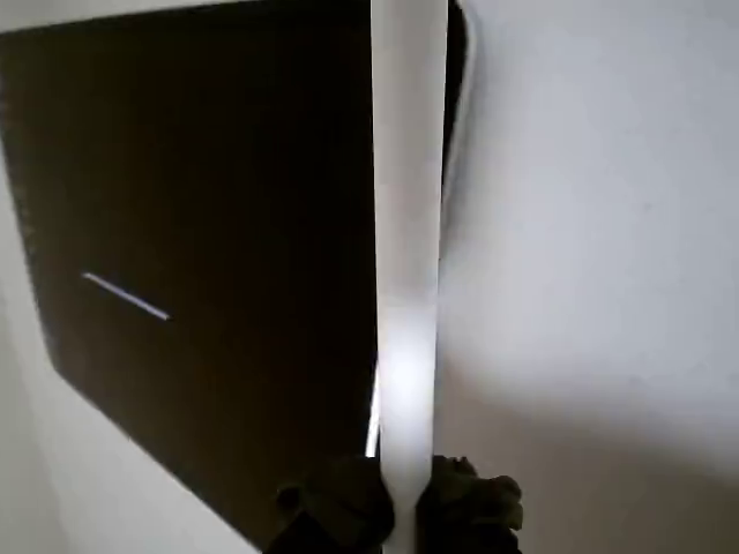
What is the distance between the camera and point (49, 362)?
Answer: It's roughly 34.1cm from the lens.
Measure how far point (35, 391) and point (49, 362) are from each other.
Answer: Close to 7.8cm.
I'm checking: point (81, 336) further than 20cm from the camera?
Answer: yes
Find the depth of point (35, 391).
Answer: 39.0cm, roughly.
